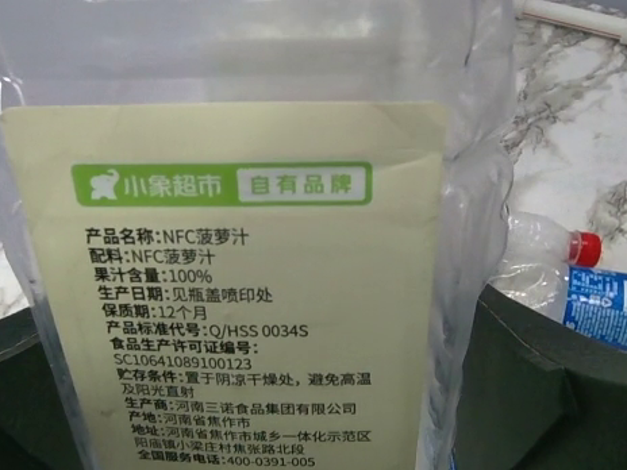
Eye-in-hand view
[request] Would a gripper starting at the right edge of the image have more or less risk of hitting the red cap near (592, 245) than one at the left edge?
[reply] more
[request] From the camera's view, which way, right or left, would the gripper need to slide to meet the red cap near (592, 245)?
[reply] right
